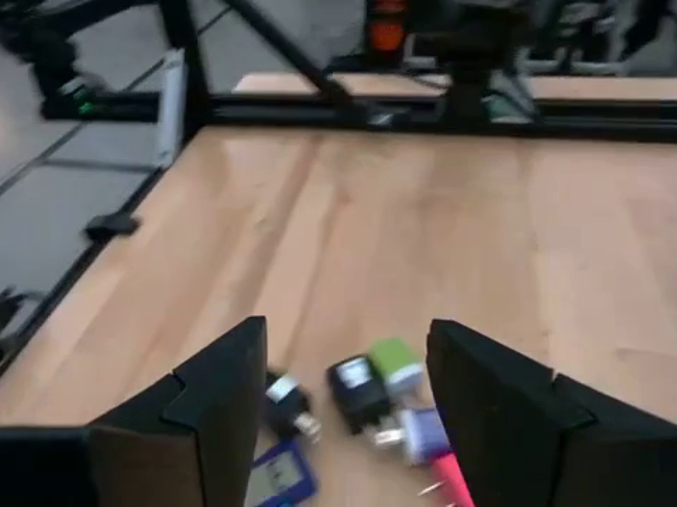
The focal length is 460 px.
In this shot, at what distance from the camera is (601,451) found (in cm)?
5.4

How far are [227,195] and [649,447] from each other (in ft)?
1.628

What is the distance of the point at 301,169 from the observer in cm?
54.0

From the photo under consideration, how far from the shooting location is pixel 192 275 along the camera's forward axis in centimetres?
41.8

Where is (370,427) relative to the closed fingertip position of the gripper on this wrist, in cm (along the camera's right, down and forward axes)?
(1.9, 9.3, 18.7)

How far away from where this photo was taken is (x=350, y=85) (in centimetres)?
67.5

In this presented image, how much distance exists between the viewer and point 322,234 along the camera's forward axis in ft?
1.488

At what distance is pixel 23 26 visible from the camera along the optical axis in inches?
22.01

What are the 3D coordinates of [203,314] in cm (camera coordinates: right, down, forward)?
(-11.6, 5.3, 38.4)

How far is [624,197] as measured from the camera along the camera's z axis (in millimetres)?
475

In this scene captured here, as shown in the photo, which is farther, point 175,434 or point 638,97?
point 638,97

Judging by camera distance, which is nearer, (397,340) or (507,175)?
(397,340)

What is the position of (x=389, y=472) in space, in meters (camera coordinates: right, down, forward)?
(0.032, 0.137, 0.286)

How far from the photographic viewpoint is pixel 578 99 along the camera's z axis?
595 mm

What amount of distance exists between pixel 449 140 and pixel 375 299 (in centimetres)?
27.5

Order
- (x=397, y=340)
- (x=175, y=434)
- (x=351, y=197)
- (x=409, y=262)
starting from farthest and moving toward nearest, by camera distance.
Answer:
(x=351, y=197) → (x=409, y=262) → (x=397, y=340) → (x=175, y=434)

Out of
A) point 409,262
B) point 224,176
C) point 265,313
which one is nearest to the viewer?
point 265,313

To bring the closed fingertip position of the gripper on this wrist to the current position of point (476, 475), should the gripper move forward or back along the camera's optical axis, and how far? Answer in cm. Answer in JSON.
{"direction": "back", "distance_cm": 2.6}

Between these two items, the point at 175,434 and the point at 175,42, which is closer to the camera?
the point at 175,434

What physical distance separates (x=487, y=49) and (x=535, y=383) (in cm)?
53.3

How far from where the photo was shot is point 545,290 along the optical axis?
39.2 centimetres

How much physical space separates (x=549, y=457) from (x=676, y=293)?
401 millimetres

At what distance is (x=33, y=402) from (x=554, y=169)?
544mm

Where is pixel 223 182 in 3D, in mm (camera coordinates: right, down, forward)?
(-136, -84, 530)

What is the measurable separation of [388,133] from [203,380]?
55.7 centimetres

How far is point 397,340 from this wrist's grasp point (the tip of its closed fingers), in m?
0.225

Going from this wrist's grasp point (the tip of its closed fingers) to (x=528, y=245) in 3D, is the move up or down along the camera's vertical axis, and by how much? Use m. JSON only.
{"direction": "up", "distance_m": 0.026}
